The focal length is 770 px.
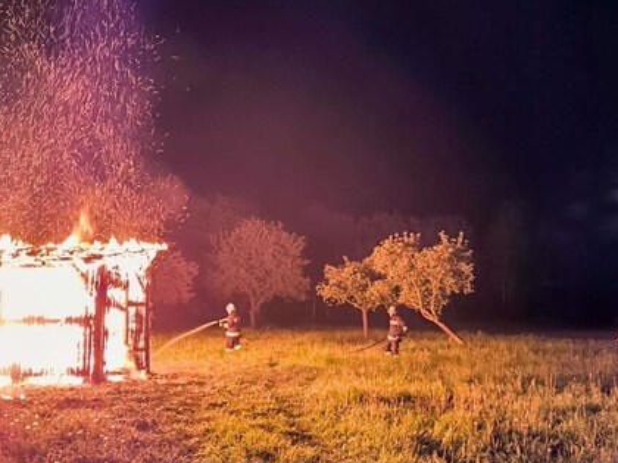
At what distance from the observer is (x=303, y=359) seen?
78.8ft

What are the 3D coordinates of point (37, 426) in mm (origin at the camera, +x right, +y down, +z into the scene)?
(-4459, 3219, 12807)

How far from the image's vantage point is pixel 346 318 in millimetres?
62340

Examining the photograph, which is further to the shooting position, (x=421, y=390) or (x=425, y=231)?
(x=425, y=231)

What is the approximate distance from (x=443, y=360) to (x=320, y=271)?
48313mm

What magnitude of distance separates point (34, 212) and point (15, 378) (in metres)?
18.0

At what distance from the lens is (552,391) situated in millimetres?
16300

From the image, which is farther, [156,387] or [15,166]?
[15,166]

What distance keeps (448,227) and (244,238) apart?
107 feet

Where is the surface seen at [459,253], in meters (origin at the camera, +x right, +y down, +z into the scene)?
(5.86, 0.86, 29.80)

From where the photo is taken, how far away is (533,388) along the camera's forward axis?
665 inches

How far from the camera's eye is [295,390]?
17.0m

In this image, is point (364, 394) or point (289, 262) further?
point (289, 262)

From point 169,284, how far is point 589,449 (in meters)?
36.9

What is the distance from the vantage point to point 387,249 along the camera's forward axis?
30.0m

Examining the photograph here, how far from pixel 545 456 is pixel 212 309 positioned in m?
51.4

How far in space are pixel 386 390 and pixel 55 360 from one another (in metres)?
8.24

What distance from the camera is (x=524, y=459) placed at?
10.5 m

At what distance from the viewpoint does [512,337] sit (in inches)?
1369

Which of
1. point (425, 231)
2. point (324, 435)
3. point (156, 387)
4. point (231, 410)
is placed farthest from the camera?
point (425, 231)

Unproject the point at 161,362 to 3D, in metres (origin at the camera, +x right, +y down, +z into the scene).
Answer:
(-4.51, 4.00, 23.69)

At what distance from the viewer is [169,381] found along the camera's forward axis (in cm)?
1886

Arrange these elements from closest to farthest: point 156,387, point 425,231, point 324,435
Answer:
point 324,435, point 156,387, point 425,231
